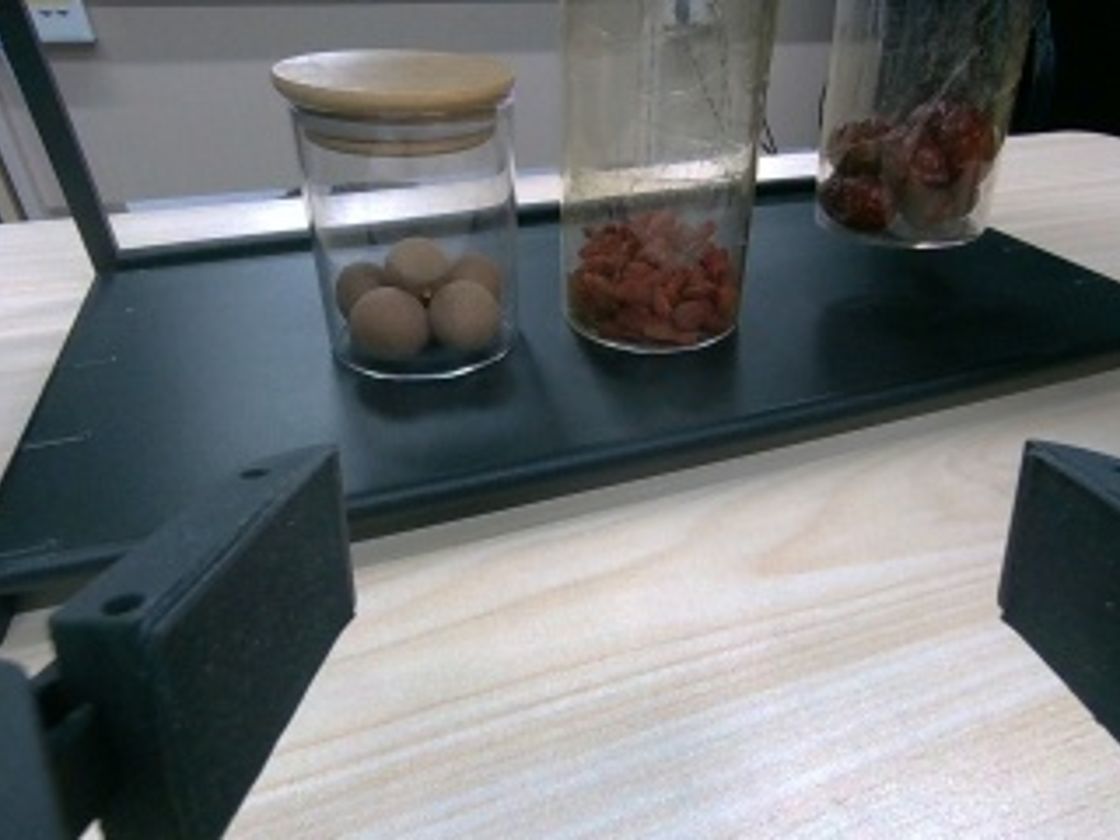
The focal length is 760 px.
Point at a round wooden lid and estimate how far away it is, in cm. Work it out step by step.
Position in the image: (362, 82)
Opposite edges: (274, 84), (512, 84)
Span in the image = 512 − 274 = 238 px
True span ≈ 6.2 cm
Depth = focal length × true span / span in the image = 760 × 6.2 / 238 = 19.8 cm
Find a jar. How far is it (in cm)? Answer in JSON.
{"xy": [400, 113], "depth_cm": 19.5}
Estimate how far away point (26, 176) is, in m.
1.343
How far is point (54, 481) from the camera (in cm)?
19.3
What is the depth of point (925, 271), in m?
0.324
